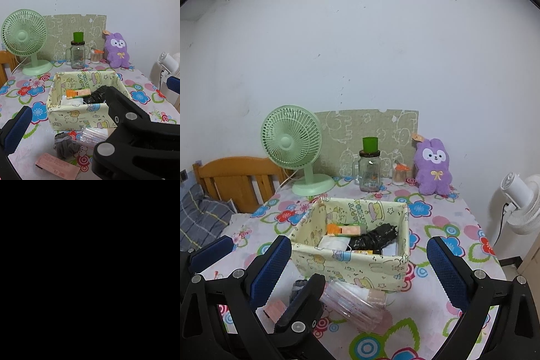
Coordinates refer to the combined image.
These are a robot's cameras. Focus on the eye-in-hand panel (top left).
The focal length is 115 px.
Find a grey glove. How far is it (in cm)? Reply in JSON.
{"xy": [66, 146], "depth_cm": 20.9}
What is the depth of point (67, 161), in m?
0.200
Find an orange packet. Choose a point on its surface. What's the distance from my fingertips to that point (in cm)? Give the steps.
Where the fingertips would meet: pixel (78, 104), depth ≈ 13.1 cm
Orange packet: pixel (78, 93), depth ≈ 32.8 cm
Forward = object depth − fingertip depth = 32.8 − 13.1 = 19.7 cm
Right of the fingertips ≈ -0.3 cm
Down from the fingertips ≈ 2.0 cm
Distance = √(forward² + right² + down²) = √(19.7² + (-0.3)² + 2.0²) = 19.8 cm
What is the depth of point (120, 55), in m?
0.592
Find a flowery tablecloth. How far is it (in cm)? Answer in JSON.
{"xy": [25, 91], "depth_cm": 42.8}
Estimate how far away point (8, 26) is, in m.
0.387
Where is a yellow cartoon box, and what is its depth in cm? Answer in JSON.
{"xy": [78, 114], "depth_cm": 23.9}
